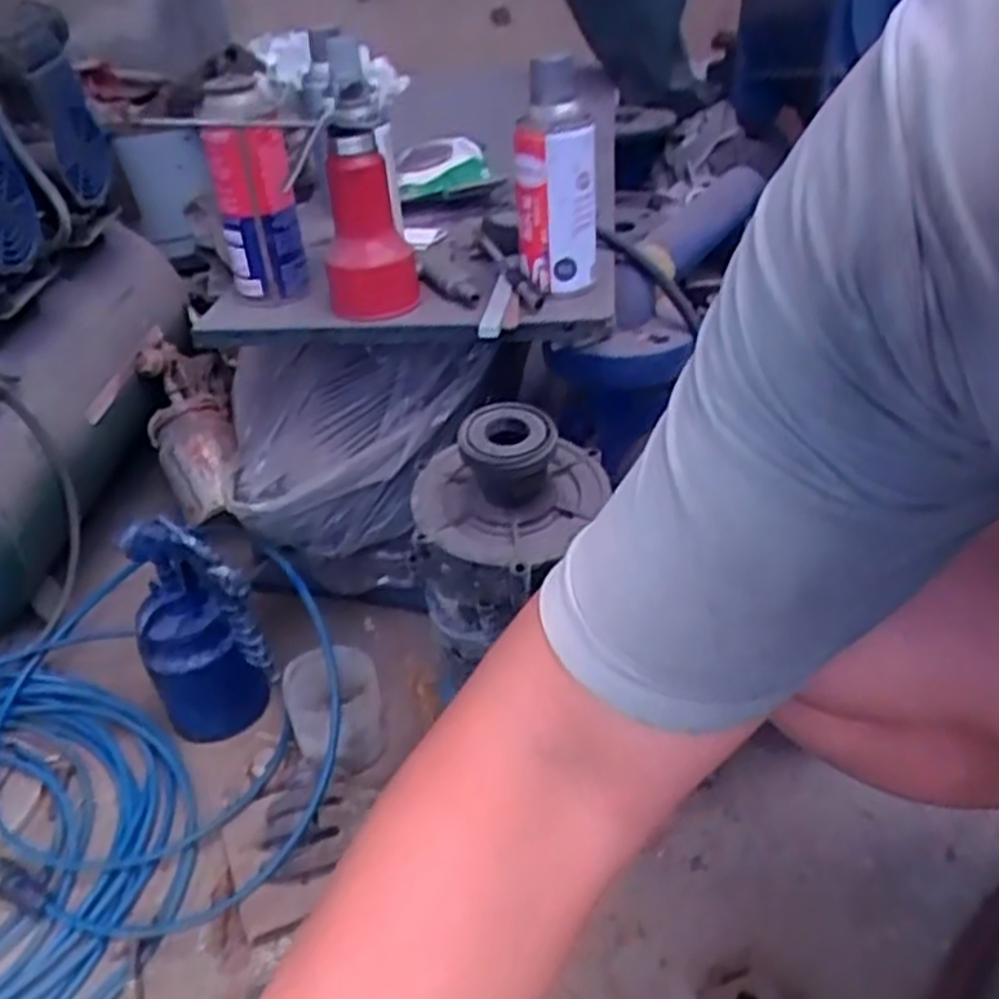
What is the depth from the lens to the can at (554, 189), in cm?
72.4
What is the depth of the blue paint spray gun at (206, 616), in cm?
88.0
